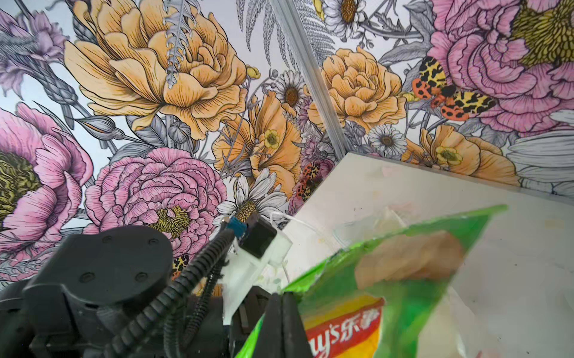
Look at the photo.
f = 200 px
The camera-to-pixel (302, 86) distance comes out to 66.0 centimetres.
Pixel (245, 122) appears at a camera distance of 59.2 centimetres.
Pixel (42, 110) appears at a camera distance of 37.4 centimetres.
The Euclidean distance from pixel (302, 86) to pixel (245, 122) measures 23.0 centimetres.
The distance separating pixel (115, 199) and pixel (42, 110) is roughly 19.6 centimetres.
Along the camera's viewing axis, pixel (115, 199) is 47.5 centimetres out.
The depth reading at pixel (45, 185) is 40.5 centimetres.
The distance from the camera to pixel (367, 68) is 52.2 centimetres.
